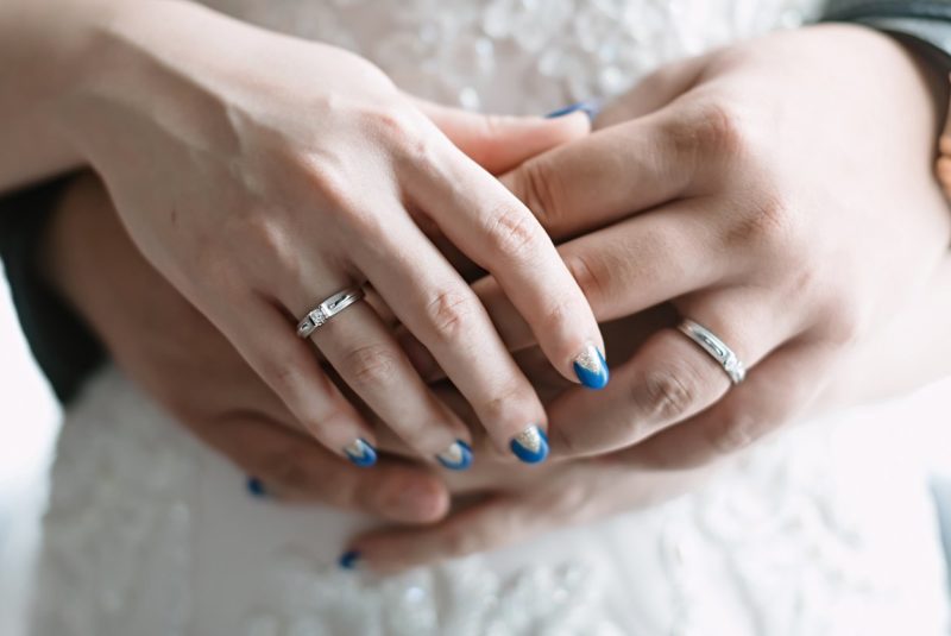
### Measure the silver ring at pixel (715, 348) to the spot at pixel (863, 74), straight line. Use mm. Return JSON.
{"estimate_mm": 86}

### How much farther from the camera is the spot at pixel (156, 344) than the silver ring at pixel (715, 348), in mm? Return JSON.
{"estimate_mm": 50}

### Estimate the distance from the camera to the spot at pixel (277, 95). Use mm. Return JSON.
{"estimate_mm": 323}

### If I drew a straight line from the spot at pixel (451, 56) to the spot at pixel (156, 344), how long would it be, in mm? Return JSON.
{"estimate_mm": 113}

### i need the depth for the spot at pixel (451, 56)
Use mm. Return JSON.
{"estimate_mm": 375}

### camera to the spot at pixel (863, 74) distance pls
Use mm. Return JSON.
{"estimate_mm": 353}

